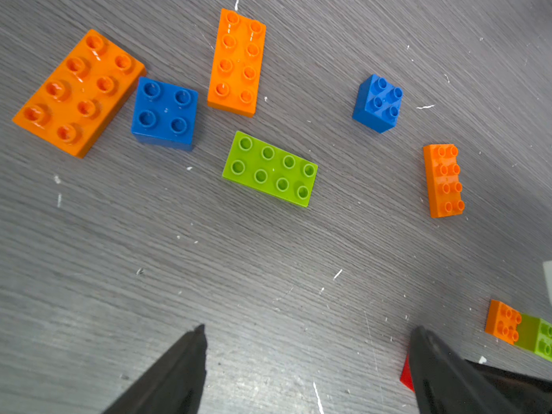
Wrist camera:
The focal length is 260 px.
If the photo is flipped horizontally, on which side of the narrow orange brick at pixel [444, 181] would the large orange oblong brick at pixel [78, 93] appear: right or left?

Right

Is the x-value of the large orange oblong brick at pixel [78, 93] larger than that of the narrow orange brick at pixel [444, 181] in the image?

No

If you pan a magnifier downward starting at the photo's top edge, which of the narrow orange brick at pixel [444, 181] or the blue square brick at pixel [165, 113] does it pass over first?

The blue square brick

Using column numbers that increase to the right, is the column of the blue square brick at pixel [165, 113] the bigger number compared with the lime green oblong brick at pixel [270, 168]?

No

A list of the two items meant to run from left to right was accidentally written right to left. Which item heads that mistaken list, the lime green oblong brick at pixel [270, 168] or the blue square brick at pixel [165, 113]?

The lime green oblong brick

